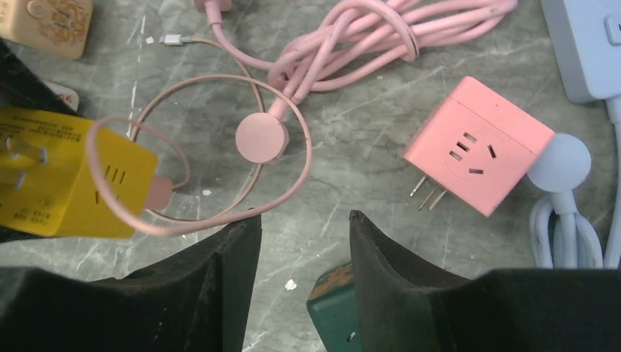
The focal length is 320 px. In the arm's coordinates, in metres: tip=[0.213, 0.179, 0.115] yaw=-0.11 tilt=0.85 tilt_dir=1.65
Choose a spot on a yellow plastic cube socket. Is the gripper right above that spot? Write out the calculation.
Yellow plastic cube socket: pixel (53, 207)
Where the gripper would land: (339, 193)
Offset right in the picture ~ -0.118 m
Offset up in the picture ~ 0.003 m
Picture right, in the arm's axes = (cos(yaw), sin(yaw)) = (cos(-0.11), sin(-0.11)) = (0.994, -0.110)
Picture up, in the arm's axes = (-sin(yaw), cos(yaw)) = (0.110, 0.994)
Move = offset right * picture right + offset up * picture up = -0.118 * (0.994, -0.110) + 0.003 * (0.110, 0.994) = (-0.117, 0.016) m
Target = tip + move = (0.213, 0.179) + (-0.117, 0.016) = (0.096, 0.195) m
Distance to move = sqrt((-0.117)**2 + 0.016**2) = 0.118 m
Lined up (within 0.02 m)? 0.118 >= 0.02, so no
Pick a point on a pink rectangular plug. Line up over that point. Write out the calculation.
Pink rectangular plug: pixel (480, 142)
Where the gripper would land: (339, 193)
Offset right in the picture ~ 0.089 m
Offset up in the picture ~ 0.036 m
Picture right, in the arm's axes = (cos(yaw), sin(yaw)) = (cos(-0.11), sin(-0.11)) = (0.994, -0.110)
Picture up, in the arm's axes = (-sin(yaw), cos(yaw)) = (0.110, 0.994)
Move = offset right * picture right + offset up * picture up = 0.089 * (0.994, -0.110) + 0.036 * (0.110, 0.994) = (0.092, 0.026) m
Target = tip + move = (0.213, 0.179) + (0.092, 0.026) = (0.305, 0.205) m
Distance to move = sqrt(0.092**2 + 0.026**2) = 0.096 m
Already lined up (within 0.02 m)? 0.096 >= 0.02, so no
